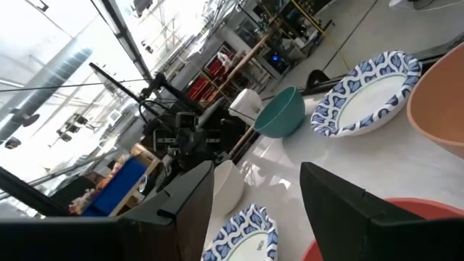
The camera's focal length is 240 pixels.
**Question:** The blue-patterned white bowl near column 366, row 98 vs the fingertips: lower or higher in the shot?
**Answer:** higher

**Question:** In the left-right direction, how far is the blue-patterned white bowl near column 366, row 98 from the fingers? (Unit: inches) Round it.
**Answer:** right 8 inches

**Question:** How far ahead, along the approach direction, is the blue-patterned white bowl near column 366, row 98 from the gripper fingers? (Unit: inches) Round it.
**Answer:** 12 inches

